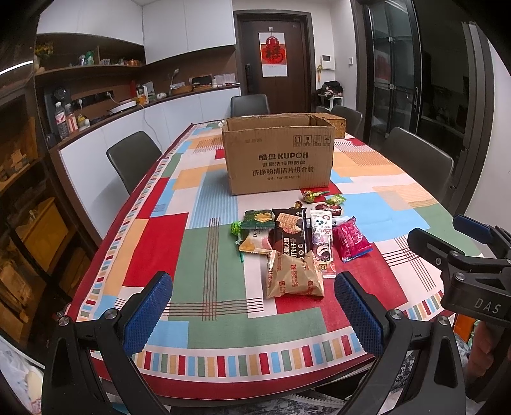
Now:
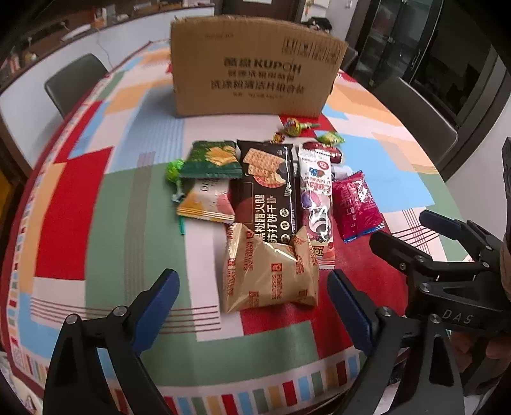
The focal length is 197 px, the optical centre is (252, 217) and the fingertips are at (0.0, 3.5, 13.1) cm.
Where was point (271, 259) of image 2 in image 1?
[290, 263]
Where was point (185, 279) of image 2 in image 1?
[243, 284]
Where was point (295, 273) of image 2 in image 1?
[304, 269]
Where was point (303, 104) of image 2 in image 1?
[315, 179]
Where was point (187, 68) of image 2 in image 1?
[236, 163]
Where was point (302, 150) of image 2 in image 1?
[313, 210]
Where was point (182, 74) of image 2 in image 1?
[233, 167]
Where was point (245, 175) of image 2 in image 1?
[277, 227]
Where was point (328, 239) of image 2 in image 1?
[329, 259]
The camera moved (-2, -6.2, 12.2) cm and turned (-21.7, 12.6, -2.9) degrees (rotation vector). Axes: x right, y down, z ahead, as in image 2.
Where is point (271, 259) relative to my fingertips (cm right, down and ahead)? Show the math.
Match in image 1: (290, 263)
Lens distortion: small
With the camera's turn undone = (290, 263) rotated by (21.7, -12.6, 2.9) degrees = (245, 188)
Disparity in y = 188 - 259 = -71 px
Pixels from centre = 188 - 217 = -29 px
Depth = (focal length · move down - pixels from centre · move ahead) / disparity = (197 · (-6.2) - (-29) · 12.2) / (-71) = (-1221.4 - (-353.8)) / (-71) = -867.6 / (-71) = 12.2 cm
Right of the camera = (x - centre x) · depth / focal length = (271 - 252) · 12.2 / 197 = 1.2 cm
Down from the camera = (y - centre y) · depth / focal length = (259 - 217) · 12.2 / 197 = 2.6 cm
From the fingertips = (right, down, depth) - fingertips = (1.2, 2.6, 12.2) - (0.0, 3.5, 13.1) = (1.2, -0.9, -0.9) cm
Between the fingers? yes
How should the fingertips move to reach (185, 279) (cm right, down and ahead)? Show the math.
Match in image 1: (243, 284)
Lens distortion: small
With the camera's turn undone = (243, 284) rotated by (21.7, -12.6, 2.9) degrees = (198, 206)
Disparity in y = 206 - 279 = -73 px
Pixels from centre = 206 - 217 = -11 px
Depth = (focal length · move down - pixels from centre · move ahead) / disparity = (197 · (-6.2) - (-11) · 12.2) / (-73) = (-1221.4 - (-134.2)) / (-73) = -1087.2 / (-73) = 14.9 cm
Right of the camera ≈ -5.6 cm
Down from the camera ≈ 5.1 cm
From the fingertips = (right, down, depth) - fingertips = (-5.6, 5.1, 14.9) - (0.0, 3.5, 13.1) = (-5.6, 1.6, 1.8) cm
Between the fingers? no
